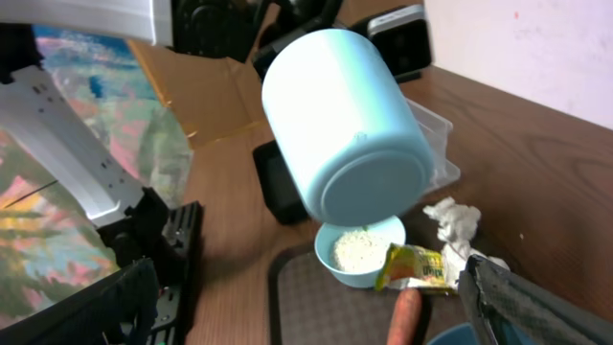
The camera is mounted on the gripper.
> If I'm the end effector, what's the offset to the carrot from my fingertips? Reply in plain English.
11.1 centimetres right, 20.4 centimetres down and 17.1 centimetres forward in the hand's frame.
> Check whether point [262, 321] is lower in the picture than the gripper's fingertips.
Yes.
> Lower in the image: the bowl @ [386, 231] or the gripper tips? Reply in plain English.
In the image, the gripper tips appear lower than the bowl @ [386, 231].
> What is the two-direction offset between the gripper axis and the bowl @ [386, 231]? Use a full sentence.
It's 11.5 centimetres right and 18.9 centimetres down in the gripper's frame.
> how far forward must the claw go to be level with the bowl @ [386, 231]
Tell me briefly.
Estimated 29.4 centimetres.
